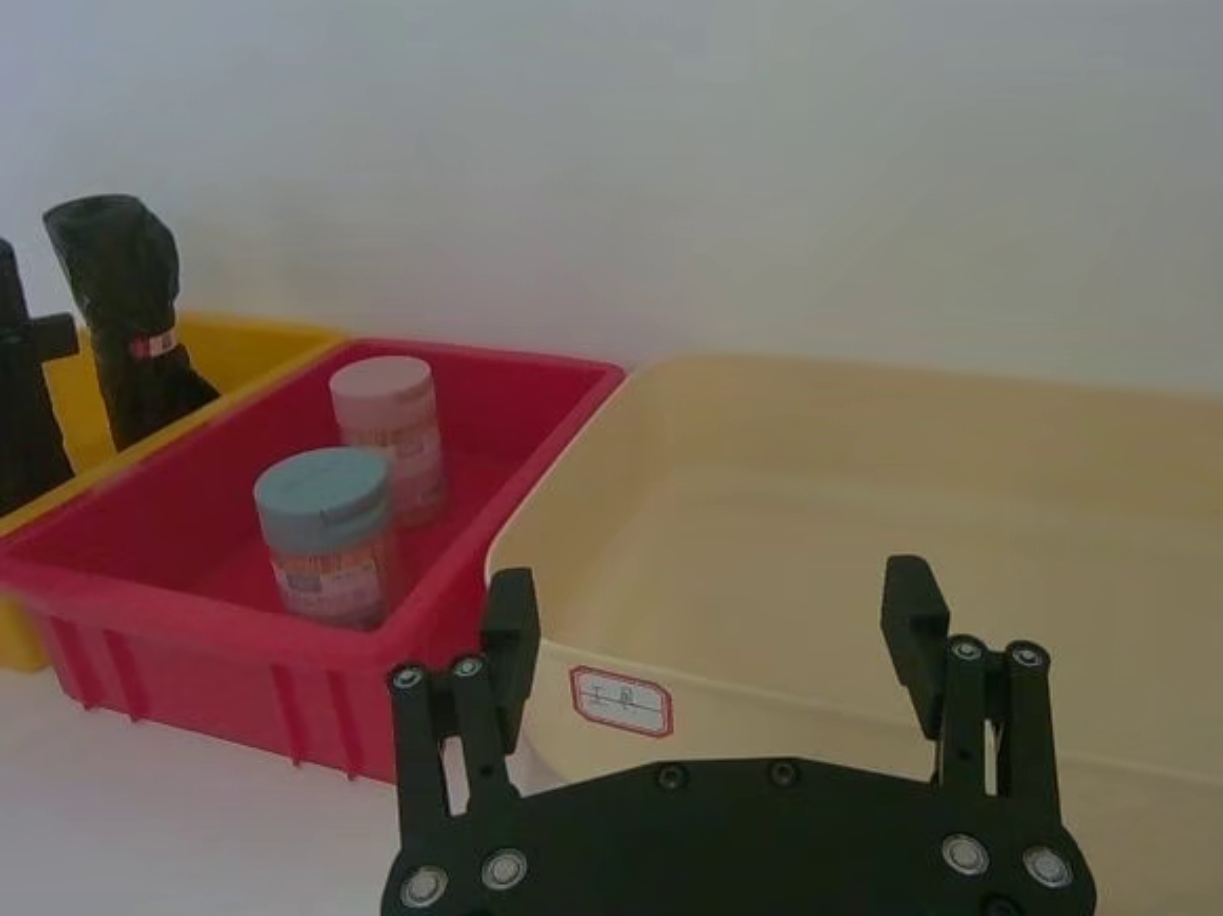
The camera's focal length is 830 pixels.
Q: What is the depth value of the small label @ <619, 702>? Give it in inches. Roughly is fine.
A: 9 in
